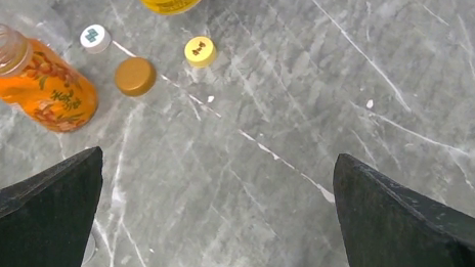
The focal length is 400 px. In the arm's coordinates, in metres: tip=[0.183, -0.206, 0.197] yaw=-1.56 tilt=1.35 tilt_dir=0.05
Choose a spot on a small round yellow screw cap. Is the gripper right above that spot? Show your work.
Small round yellow screw cap: pixel (200, 48)
Going straight down, the gripper lands at: (273, 240)
Offset right in the image ≈ -0.064 m
Offset up in the image ≈ 0.180 m
Image right, in the arm's axes = (cos(yaw), sin(yaw)) = (cos(-1.56), sin(-1.56)) = (0.011, -1.000)
Image up, in the arm's axes = (-sin(yaw), cos(yaw)) = (1.000, 0.011)
Move = offset right * image right + offset up * image up = -0.064 * (0.011, -1.000) + 0.180 * (1.000, 0.011) = (0.179, 0.066) m
Goal = tip + move = (0.183, -0.206) + (0.179, 0.066) = (0.362, -0.140) m
Length of the move = sqrt(0.179^2 + 0.066^2) = 0.191 m
Lined up (within 0.02 m)? 0.191 >= 0.02, so no
